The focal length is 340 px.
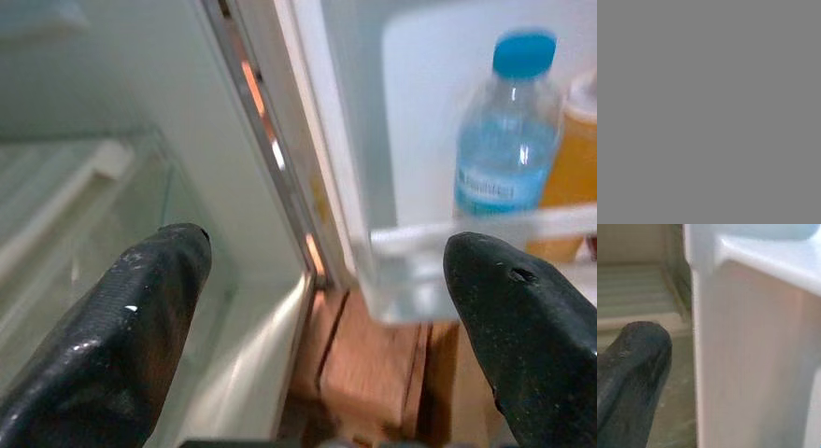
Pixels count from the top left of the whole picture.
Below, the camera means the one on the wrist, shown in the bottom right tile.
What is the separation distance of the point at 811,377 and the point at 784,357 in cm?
2.7

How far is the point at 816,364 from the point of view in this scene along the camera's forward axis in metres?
0.247

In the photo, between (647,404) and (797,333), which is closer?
(647,404)

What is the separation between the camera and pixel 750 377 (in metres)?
0.259

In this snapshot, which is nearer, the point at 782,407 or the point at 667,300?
the point at 782,407

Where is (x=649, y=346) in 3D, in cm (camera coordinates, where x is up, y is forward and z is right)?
(-0.3, 8.8, -1.5)

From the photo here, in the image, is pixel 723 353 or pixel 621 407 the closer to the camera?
pixel 621 407

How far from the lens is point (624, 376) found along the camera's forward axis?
7.2cm

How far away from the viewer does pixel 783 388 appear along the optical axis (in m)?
0.268

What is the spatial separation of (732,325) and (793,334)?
0.048 meters

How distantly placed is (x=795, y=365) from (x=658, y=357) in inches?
7.37

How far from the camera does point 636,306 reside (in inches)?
17.30

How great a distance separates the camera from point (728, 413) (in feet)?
0.889

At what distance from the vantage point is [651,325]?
9.8 centimetres

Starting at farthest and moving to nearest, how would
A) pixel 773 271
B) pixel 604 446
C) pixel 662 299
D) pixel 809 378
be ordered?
pixel 662 299 > pixel 809 378 > pixel 773 271 > pixel 604 446

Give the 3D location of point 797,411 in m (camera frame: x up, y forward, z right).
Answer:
(-0.063, 0.274, 0.074)

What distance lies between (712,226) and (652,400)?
0.487ft

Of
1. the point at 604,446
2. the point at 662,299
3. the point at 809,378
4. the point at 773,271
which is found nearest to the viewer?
the point at 604,446

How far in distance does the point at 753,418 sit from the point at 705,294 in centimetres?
11.3

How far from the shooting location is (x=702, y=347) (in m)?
0.250

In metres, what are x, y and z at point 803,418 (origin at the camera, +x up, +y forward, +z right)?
(-0.069, 0.274, 0.079)

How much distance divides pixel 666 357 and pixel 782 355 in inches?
6.79

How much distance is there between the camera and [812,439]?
0.893ft
